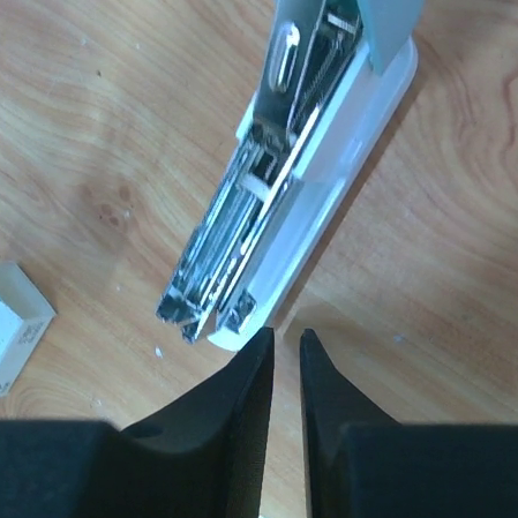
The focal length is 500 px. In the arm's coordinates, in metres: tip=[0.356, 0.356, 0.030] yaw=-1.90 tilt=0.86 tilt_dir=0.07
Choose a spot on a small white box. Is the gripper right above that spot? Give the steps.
Small white box: pixel (6, 312)
Going straight down, the gripper lands at: (296, 334)
Gap right in the image ≈ -0.114 m
Gap up in the image ≈ 0.001 m
Image right, in the arm's axes = (cos(yaw), sin(yaw)) = (cos(-1.90), sin(-1.90)) = (-0.323, -0.946)
Image up, in the arm's axes = (-sin(yaw), cos(yaw)) = (0.946, -0.323)
Move = gap right × image right + gap up × image up = -0.114 × (-0.323, -0.946) + 0.001 × (0.946, -0.323) = (0.038, 0.108) m
New position = tip + move = (0.356, 0.356) + (0.038, 0.108) = (0.394, 0.464) m
Length of the move = √(0.038² + 0.108²) = 0.114 m
Lined up (within 0.02 m)? 0.114 ≥ 0.02, so no
